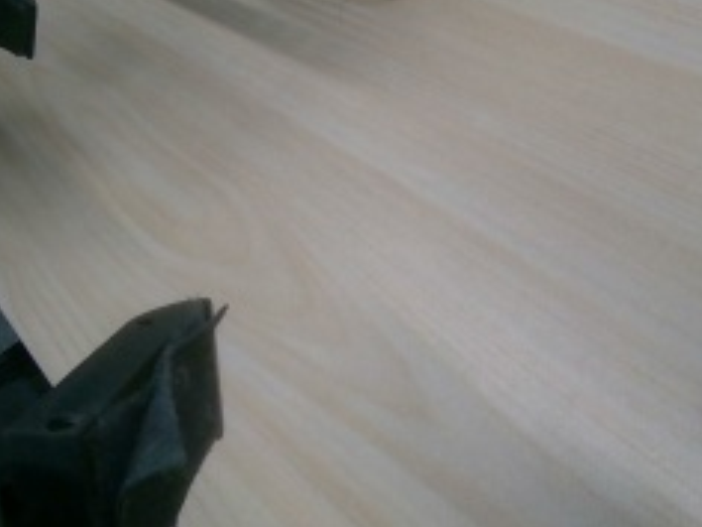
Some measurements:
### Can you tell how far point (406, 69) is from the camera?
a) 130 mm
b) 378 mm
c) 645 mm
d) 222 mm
d

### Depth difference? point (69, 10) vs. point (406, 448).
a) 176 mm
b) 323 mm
a

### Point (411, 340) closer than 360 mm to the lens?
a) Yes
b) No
a

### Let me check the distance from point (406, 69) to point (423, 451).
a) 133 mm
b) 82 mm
a

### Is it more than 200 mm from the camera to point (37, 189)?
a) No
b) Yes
b

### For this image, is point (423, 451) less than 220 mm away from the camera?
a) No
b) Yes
b

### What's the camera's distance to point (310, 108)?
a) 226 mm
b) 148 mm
a

